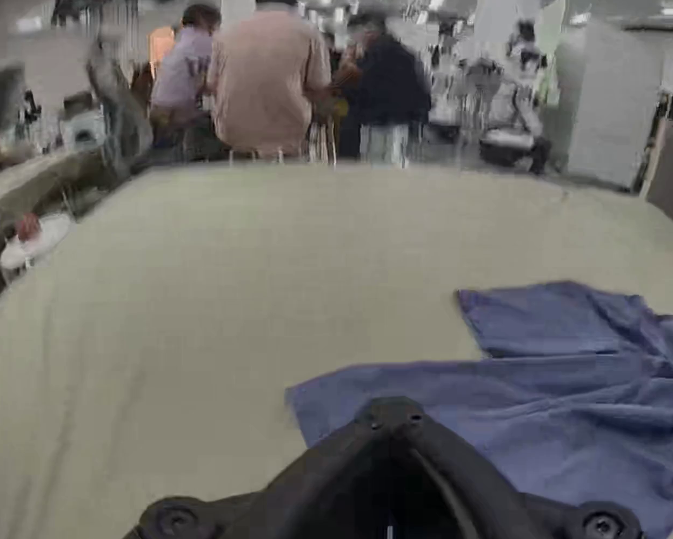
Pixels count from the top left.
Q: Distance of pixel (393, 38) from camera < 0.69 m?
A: no
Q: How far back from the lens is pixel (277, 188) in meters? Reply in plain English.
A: Approximately 0.76 m.
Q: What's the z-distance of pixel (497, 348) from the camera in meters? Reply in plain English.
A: It's about 0.32 m away.
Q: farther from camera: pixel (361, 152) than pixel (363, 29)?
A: yes
